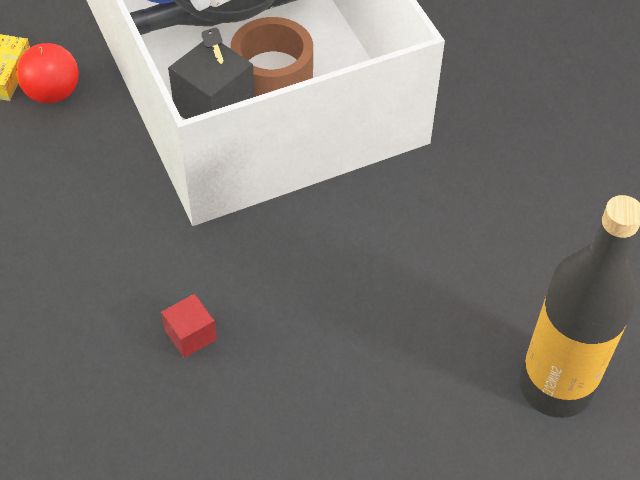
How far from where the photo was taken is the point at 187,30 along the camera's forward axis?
56.24 inches

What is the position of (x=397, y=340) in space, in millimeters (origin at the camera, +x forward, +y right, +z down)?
(1176, 81, 106)

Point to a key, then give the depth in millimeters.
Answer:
(213,41), 1294 millimeters

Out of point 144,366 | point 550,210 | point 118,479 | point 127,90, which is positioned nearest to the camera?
point 118,479

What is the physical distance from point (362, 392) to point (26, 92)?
21.48 inches

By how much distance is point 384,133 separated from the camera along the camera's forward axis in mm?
1275

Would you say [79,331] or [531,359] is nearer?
[531,359]

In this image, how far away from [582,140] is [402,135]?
22.2 centimetres

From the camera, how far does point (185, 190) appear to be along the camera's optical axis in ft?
3.99

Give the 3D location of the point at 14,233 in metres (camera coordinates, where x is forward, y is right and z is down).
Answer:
(1.249, -0.341, -0.007)

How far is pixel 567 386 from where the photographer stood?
107.2 centimetres

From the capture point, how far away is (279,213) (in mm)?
1269

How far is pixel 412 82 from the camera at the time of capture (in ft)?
4.01

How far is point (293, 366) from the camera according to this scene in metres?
1.16

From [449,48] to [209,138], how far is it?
41.0 cm

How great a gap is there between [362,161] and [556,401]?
36.8 cm

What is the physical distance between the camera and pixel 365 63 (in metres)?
1.17

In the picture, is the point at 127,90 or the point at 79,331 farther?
the point at 127,90
